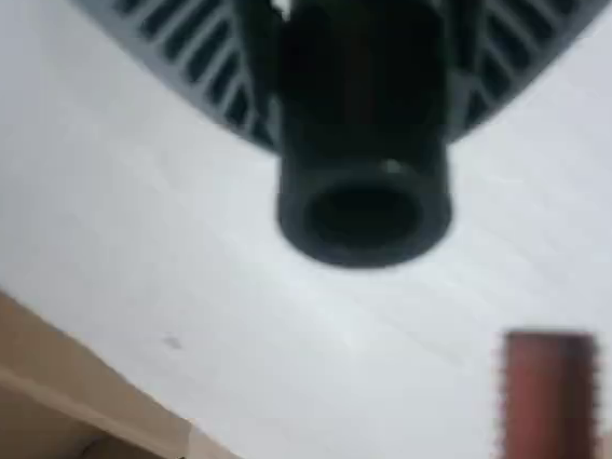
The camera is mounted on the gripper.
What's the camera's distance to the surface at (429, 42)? 3.0 inches
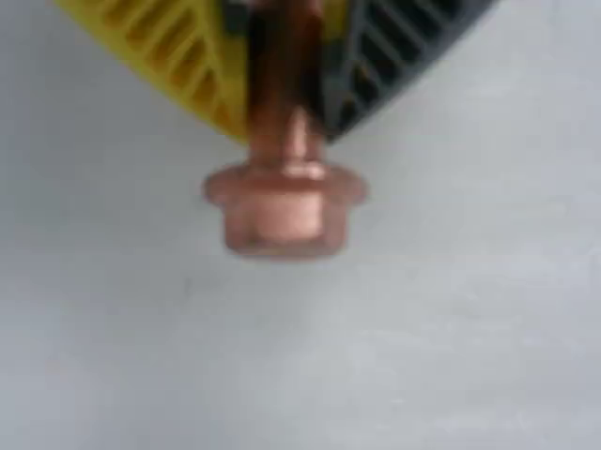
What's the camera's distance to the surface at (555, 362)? 5.6 inches
